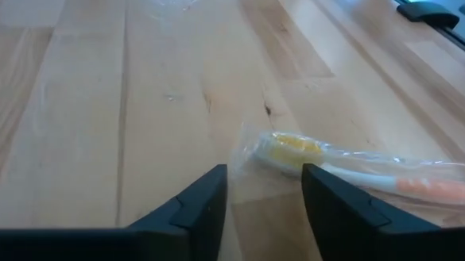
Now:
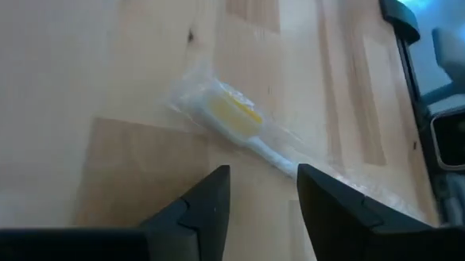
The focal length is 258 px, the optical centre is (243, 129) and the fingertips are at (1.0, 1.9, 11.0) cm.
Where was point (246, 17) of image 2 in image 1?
[299, 76]
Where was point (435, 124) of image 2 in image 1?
out of view
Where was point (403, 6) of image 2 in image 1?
[421, 3]
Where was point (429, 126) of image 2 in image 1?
out of view
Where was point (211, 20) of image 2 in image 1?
[276, 91]
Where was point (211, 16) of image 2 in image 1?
[274, 88]
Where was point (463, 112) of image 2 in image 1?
out of view
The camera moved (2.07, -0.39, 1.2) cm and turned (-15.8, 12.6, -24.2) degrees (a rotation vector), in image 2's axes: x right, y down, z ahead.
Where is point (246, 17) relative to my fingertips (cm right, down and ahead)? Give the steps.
Same point in image 1: (299, 76)
Lens distortion: small
Without the rotation = (299, 76) rotated by (15.8, -12.6, 24.2) degrees = (278, 19)
Parallax in x = 278 - 246 = 32 px
Pixels from centre = 278 - 243 = 35 px
Depth = (focal length * move right - pixels from centre * move ahead) / parallax = (258 * 2.07 - 35 * 1.2) / 32 = (534.06 - 42) / 32 = 492.06 / 32 = 15.4 cm
Right of the camera = (x - centre x) * depth / focal length = (246 - 243) * 15.4 / 258 = 0.2 cm
Down from the camera = (y - centre y) * depth / focal length = (17 - 129) * 15.4 / 258 = -6.7 cm
From the fingertips = (right, down, depth) - fingertips = (0.2, -6.7, 15.4) - (1.0, 1.9, 11.0) = (-0.8, -8.6, 4.4) cm
Would the fingertips close on that exact spot? no
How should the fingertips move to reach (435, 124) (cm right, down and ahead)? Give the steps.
Same point in image 1: out of view, so can't triangulate
Depth ~ 20.0 cm
Right of the camera ~ 15.1 cm
Down from the camera ~ -0.4 cm
From the fingertips = (right, down, depth) - fingertips = (15.1, -0.4, 20.0) - (1.0, 1.9, 11.0) = (14.1, -2.3, 9.0) cm
Would the fingertips close on that exact spot? no
